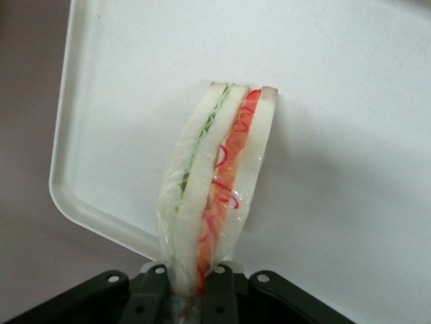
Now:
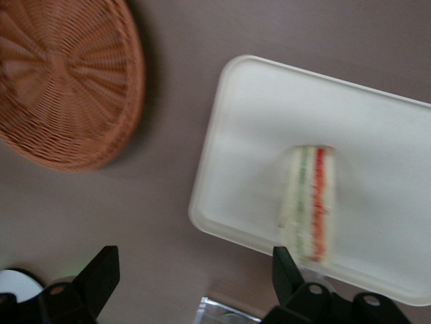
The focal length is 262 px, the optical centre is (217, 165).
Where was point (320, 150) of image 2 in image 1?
[252, 92]
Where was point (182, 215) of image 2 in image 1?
[45, 191]
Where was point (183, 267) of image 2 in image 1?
[52, 271]
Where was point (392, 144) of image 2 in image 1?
[376, 92]
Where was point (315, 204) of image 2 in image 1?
[216, 181]
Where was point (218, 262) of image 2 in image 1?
[100, 268]
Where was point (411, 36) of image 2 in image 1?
out of view
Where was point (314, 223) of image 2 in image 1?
[207, 216]
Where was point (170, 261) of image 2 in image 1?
[32, 261]
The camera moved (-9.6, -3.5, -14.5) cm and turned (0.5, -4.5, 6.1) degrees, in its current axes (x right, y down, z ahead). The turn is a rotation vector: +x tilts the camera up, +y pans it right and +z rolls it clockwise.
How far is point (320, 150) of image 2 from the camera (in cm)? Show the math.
Same point in image 1: (252, 92)
Lens distortion: small
With the camera's turn undone = (252, 92) rotated by (-0.5, 4.5, -6.1) degrees = (265, 89)
Parallax in y = 89 - 150 = -61 px
Pixels from centre = 89 - 165 = -76 px
Depth = (focal length * move down - pixels from centre * move ahead) / parallax = (262 * (-3.5) - (-76) * (-14.5)) / (-61) = (-917 - 1102) / (-61) = -2019 / (-61) = 33.1 cm
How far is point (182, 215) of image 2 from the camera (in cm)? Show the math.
Same point in image 1: (45, 191)
Lens distortion: small
With the camera's turn undone = (45, 191) rotated by (-0.5, 4.5, -6.1) degrees = (76, 208)
Parallax in x = 76 - 182 = -106 px
Pixels from centre = 76 - 217 = -141 px
Depth = (focal length * move right - pixels from centre * move ahead) / parallax = (262 * (-9.6) - (-141) * (-14.5)) / (-106) = (-2515.2 - 2044.5) / (-106) = -4559.7 / (-106) = 43.0 cm
